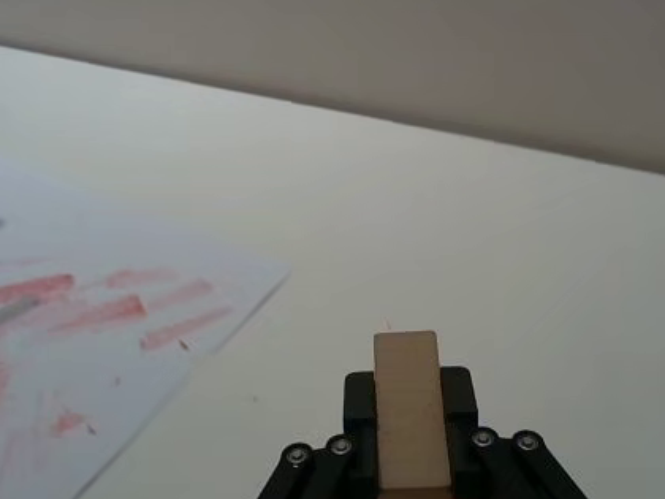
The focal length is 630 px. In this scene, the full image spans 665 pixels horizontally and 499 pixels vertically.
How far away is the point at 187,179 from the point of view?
0.395m

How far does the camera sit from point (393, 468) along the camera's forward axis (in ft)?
0.484

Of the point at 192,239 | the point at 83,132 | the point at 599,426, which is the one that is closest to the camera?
the point at 599,426

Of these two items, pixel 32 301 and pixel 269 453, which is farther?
pixel 32 301

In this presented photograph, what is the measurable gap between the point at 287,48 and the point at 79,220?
179 mm

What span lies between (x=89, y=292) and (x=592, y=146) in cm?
29.2

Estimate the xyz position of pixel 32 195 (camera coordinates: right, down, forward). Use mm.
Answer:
(-184, -34, 399)

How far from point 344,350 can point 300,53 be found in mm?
238

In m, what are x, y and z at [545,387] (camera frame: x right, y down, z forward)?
(0.089, 0.057, 0.255)

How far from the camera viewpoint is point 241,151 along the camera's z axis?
0.414 metres

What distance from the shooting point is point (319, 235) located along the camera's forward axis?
0.342m

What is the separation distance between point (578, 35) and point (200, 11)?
0.269 m

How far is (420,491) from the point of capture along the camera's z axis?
0.473 ft

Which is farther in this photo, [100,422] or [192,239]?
[192,239]

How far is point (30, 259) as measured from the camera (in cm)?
34.8

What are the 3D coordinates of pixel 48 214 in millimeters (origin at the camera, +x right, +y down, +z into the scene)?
(-166, -21, 380)

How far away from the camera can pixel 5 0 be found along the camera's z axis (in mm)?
561

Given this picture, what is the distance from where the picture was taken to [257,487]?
22.9cm

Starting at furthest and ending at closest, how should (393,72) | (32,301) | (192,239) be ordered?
1. (393,72)
2. (192,239)
3. (32,301)

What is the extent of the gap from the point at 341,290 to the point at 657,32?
0.678 feet

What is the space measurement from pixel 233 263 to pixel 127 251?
61mm

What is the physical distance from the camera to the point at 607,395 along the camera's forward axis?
0.810ft

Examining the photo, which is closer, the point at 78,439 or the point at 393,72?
the point at 78,439
